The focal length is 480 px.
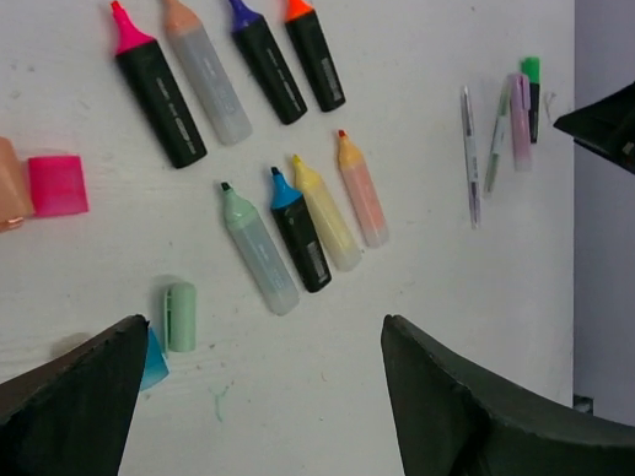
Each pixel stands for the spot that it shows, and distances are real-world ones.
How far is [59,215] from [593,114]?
1.575ft

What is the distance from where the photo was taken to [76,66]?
0.256 metres

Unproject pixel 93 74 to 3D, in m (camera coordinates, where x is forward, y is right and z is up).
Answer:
(0.262, -0.125, 0.092)

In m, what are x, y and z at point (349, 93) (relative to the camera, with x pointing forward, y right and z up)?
(0.400, 0.026, 0.120)

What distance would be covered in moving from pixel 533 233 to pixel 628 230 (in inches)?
7.75

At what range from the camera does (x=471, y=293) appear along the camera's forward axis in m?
0.531

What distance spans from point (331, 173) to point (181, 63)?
14.5 centimetres

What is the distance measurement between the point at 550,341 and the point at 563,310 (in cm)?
5.5

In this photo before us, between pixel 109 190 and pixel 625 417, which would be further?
pixel 625 417

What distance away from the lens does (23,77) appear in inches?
9.41

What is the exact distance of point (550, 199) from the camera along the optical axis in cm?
67.0

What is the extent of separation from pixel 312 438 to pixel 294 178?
0.668 feet

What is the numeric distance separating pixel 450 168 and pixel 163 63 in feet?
1.054

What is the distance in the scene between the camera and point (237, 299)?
0.327 m

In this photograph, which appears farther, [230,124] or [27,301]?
[230,124]

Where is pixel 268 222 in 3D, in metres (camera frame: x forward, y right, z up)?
(0.344, -0.036, 0.011)

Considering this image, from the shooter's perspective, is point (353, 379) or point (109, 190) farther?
point (353, 379)

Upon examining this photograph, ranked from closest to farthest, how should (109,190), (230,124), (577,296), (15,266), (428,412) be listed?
(428,412) → (15,266) → (109,190) → (230,124) → (577,296)

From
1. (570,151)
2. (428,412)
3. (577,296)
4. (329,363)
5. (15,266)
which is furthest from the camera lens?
(577,296)

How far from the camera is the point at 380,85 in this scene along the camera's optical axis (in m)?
0.427

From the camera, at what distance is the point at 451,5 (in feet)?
1.653

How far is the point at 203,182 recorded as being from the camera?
30.9cm

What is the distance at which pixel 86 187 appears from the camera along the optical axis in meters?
0.260
